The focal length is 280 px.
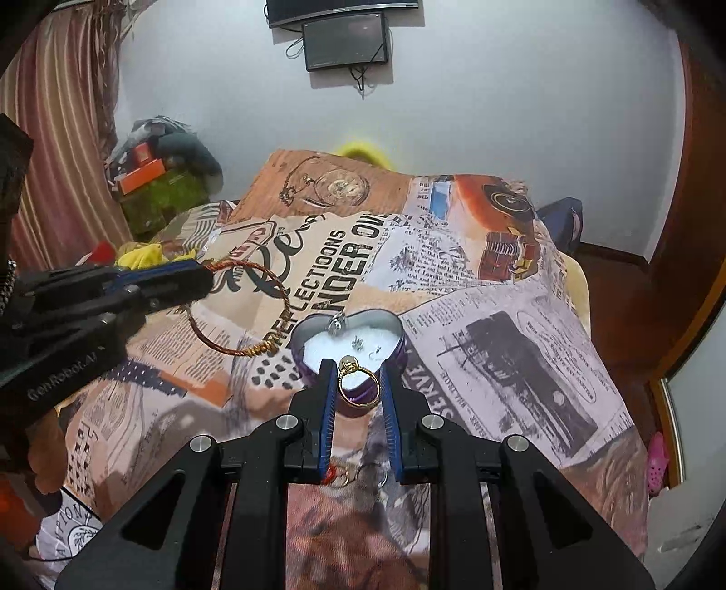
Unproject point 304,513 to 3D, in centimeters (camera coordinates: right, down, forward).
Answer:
(-3.3, 14.3, 14.6)

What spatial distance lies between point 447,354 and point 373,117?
4.371 ft

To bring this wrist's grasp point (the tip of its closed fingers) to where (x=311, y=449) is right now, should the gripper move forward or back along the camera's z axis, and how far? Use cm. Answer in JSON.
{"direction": "back", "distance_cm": 5.9}

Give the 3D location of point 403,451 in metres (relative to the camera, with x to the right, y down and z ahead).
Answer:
(0.014, 0.042, 0.069)

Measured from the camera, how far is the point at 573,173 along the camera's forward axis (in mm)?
1059

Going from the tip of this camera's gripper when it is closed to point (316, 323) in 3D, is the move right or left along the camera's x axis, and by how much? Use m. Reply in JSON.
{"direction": "left", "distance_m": 0.036}

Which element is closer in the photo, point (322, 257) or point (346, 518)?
point (346, 518)

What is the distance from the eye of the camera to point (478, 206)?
23.69 inches

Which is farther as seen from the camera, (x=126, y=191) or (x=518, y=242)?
(x=126, y=191)

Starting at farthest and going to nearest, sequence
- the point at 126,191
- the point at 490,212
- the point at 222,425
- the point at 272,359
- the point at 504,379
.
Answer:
the point at 126,191 → the point at 490,212 → the point at 272,359 → the point at 504,379 → the point at 222,425

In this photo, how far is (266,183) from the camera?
65.1cm

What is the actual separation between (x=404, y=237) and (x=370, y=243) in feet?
0.174

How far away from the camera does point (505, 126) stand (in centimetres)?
103.5

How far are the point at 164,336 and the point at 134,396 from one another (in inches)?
2.87

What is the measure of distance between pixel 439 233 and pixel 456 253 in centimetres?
5.3

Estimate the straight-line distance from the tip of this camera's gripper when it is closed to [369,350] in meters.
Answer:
0.112

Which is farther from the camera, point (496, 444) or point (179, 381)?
point (179, 381)

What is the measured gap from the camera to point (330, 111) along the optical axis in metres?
1.191

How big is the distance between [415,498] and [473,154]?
1464mm

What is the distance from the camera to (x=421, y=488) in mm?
155

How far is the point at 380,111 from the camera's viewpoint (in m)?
1.149

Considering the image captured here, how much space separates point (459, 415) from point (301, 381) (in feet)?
0.455

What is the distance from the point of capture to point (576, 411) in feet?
0.559

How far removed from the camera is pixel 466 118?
1069 millimetres

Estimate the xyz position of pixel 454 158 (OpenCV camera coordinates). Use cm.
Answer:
(51.3, -72.0, 122.8)

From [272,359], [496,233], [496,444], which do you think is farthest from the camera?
[496,233]

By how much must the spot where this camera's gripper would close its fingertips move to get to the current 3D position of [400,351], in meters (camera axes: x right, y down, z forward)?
(0.038, 0.006, 0.099)
